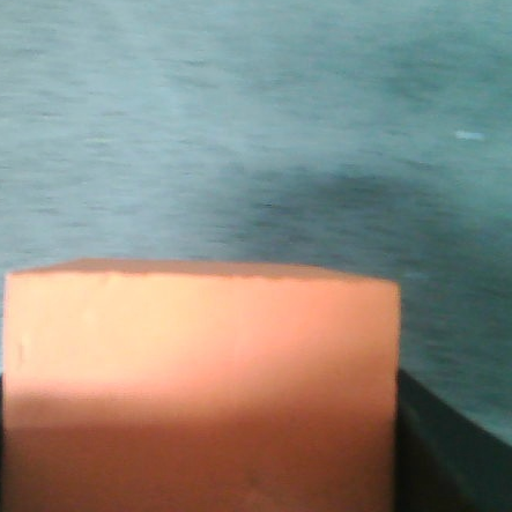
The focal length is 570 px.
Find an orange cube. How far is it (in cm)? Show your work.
Position in the image: (170, 385)
Edge pixels: (4, 385), (395, 385)
Size in pixels = 395 - 4 = 391 px
Actual size: about 5.6 cm
Depth = focal length * actual size / size in pixels = 570 * 5.6 / 391 = 8.2 cm
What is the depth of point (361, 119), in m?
0.21
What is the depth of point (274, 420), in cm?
8.1
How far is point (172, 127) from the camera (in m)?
0.22
